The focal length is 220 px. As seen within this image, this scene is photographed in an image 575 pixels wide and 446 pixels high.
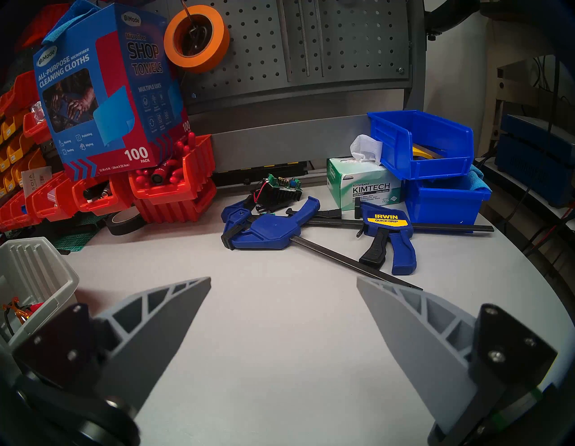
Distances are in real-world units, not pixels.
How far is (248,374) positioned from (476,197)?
374mm

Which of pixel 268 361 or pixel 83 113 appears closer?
pixel 268 361

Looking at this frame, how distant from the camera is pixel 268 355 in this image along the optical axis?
0.212m

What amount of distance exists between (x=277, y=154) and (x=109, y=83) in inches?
12.31

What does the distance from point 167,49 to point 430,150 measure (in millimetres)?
499

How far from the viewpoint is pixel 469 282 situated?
24.1 cm

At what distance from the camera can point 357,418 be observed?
0.152 m

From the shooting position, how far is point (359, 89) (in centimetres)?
41.5

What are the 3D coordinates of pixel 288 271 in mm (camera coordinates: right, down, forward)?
(6, 72, 308)

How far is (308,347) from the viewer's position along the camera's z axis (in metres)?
0.213

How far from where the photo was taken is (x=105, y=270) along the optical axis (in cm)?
35.8

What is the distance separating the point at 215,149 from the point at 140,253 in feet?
0.838

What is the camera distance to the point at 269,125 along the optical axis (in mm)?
462

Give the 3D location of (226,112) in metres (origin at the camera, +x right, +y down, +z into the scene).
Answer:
(-0.120, -0.228, 0.446)

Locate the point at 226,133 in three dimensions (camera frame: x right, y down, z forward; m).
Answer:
(-0.115, -0.177, 0.434)

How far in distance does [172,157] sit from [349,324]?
1.160ft

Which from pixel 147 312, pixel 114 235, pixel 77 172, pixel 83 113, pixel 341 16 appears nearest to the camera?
pixel 147 312

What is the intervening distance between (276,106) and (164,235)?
35.1 centimetres

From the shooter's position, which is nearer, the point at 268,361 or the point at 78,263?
the point at 268,361

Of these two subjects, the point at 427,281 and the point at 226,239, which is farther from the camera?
the point at 226,239

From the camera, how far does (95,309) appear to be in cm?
27.6

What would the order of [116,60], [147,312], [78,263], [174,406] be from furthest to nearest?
[78,263], [116,60], [174,406], [147,312]

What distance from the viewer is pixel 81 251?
1.385 feet
